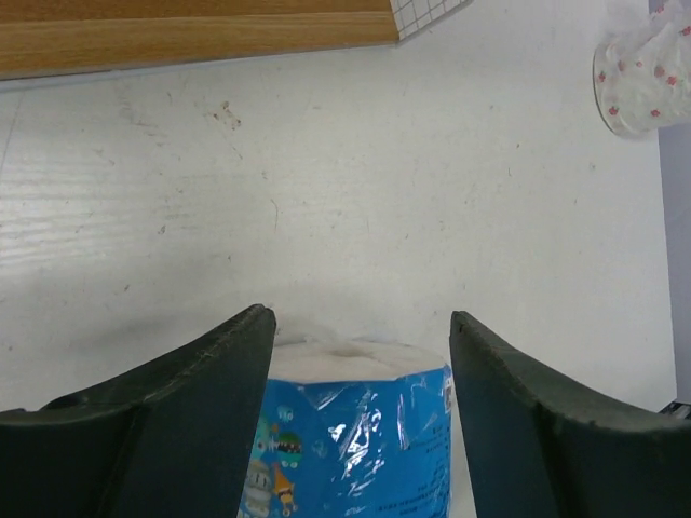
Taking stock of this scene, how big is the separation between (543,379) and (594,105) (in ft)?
1.678

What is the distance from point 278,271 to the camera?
284mm

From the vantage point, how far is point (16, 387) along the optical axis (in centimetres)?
21.3

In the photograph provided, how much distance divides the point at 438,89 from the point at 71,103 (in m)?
0.251

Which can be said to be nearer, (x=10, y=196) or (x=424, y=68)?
(x=10, y=196)

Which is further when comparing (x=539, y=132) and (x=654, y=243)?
(x=654, y=243)

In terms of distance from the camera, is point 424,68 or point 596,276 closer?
point 424,68

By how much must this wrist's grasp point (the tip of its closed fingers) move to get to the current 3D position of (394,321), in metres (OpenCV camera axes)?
(0.031, 0.026, 0.184)

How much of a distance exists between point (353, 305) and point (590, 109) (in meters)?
0.371

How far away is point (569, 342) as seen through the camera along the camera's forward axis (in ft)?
1.512

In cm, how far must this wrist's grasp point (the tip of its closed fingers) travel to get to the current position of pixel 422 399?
6.9

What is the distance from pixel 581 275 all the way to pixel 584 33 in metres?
0.262

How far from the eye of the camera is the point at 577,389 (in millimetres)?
82

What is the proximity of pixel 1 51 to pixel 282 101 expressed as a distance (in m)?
0.135

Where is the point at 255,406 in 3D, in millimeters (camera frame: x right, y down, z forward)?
(-24, 39, 126)

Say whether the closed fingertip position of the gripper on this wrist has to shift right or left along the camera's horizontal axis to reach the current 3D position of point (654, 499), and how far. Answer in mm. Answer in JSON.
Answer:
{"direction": "right", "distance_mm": 24}

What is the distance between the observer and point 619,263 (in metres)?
0.522

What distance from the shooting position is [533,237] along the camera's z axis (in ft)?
1.408

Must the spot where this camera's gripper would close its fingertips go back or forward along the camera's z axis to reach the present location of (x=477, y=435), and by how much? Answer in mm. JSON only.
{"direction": "back", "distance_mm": 47}

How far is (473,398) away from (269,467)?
11.6 centimetres

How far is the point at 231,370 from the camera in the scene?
0.107 meters

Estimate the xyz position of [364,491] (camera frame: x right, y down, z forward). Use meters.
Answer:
(0.008, 0.092, 0.183)

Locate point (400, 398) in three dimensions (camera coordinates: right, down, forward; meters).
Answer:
(0.023, 0.057, 0.190)

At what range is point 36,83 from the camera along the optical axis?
0.219 metres

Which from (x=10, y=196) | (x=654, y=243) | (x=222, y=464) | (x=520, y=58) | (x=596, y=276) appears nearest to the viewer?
(x=222, y=464)

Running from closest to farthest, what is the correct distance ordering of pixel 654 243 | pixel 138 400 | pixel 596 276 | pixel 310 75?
pixel 138 400 → pixel 310 75 → pixel 596 276 → pixel 654 243

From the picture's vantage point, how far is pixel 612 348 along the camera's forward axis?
51.0 cm
